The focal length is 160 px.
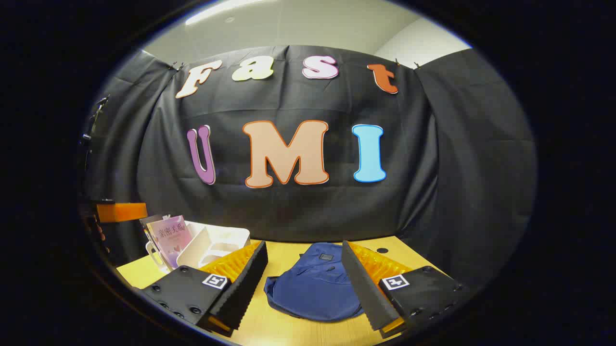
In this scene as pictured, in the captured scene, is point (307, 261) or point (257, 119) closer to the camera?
point (307, 261)

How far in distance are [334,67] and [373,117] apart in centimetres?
37.0

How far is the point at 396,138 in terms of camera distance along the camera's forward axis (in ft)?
2.230

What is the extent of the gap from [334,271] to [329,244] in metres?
0.164

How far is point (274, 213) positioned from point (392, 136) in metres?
0.718

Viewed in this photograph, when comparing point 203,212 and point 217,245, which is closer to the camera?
point 217,245

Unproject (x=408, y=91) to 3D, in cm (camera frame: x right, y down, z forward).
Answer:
(61.1, -59.5, 65.2)

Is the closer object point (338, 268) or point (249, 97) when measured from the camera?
point (338, 268)

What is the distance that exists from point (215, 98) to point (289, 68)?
15.89 inches

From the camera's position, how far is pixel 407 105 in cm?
66.3

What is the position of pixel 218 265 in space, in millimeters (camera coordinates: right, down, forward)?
(-65, 72, 81)

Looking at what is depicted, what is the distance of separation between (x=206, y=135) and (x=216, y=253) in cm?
57.5

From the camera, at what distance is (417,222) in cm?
72.2

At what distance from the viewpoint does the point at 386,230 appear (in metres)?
0.724

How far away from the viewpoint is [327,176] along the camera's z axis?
2.207 feet

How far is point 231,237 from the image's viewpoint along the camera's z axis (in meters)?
0.384

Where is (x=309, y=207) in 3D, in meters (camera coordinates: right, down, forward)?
(0.007, 0.154, 0.686)

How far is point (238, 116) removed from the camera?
60.0 cm

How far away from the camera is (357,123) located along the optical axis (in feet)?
2.159

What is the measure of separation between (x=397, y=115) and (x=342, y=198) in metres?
0.581

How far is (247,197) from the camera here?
0.665 m

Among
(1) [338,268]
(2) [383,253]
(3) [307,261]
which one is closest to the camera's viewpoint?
(1) [338,268]

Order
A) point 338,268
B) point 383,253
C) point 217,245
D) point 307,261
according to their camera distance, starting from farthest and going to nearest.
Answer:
point 383,253 → point 307,261 → point 338,268 → point 217,245
